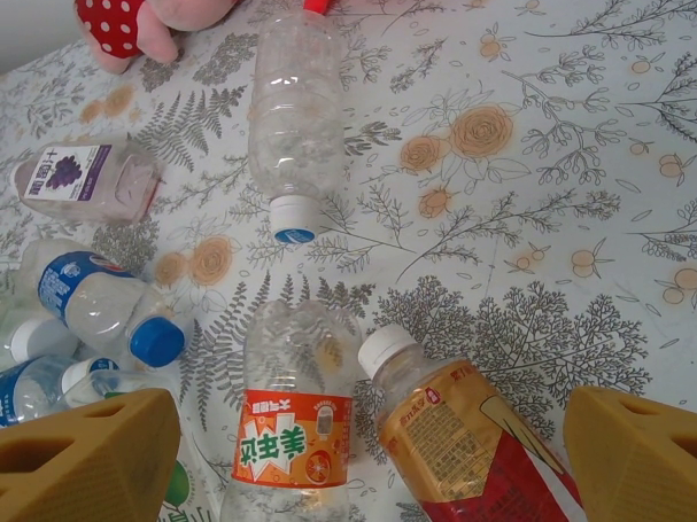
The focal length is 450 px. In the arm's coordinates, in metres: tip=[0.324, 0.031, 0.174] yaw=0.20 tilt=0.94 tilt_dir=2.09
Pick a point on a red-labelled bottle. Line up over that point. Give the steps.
Red-labelled bottle: pixel (482, 442)
Where the gripper would land: (473, 425)
Error right in the image: about 0.003 m
Error up in the image: about -0.006 m
Image right, in the arm's axes = (cos(yaw), sin(yaw)) = (cos(0.20), sin(0.20)) = (0.980, 0.199)
Image up, in the arm's axes = (-sin(yaw), cos(yaw)) = (-0.199, 0.980)
Move = error right * image right + error up * image up = 0.003 * (0.980, 0.199) + (-0.006) * (-0.199, 0.980) = (0.004, -0.005) m
Goal = tip + move = (0.324, 0.031) + (0.004, -0.005) = (0.328, 0.026) m
Distance to move = sqrt(0.004^2 + (-0.005)^2) = 0.006 m
Already lined up (within 0.02 m)? 0.006 < 0.02, so yes
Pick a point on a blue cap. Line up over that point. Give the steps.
Blue cap: pixel (295, 235)
Where the gripper would land: (473, 425)
Error right in the image: about -0.103 m
Error up in the image: about 0.112 m
Image right, in the arm's axes = (cos(yaw), sin(yaw)) = (cos(0.20), sin(0.20)) = (0.980, 0.199)
Image up, in the arm's axes = (-sin(yaw), cos(yaw)) = (-0.199, 0.980)
Move = error right * image right + error up * image up = -0.103 * (0.980, 0.199) + 0.112 * (-0.199, 0.980) = (-0.123, 0.089) m
Goal = tip + move = (0.324, 0.031) + (-0.123, 0.089) = (0.201, 0.120) m
Distance to move = sqrt((-0.123)^2 + 0.089^2) = 0.152 m
Already lined up (within 0.02 m)? 0.152 >= 0.02, so no
